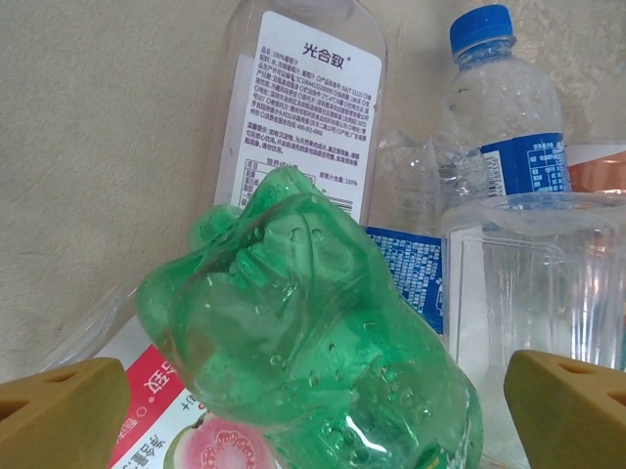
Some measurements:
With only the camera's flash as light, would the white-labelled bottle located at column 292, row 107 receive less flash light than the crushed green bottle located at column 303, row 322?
Yes
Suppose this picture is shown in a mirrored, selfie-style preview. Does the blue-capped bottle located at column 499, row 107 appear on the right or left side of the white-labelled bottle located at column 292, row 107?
Left
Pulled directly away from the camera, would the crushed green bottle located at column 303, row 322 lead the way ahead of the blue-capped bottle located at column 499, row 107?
No
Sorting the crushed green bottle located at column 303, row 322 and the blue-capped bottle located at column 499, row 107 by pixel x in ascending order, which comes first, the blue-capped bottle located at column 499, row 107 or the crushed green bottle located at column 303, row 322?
The crushed green bottle
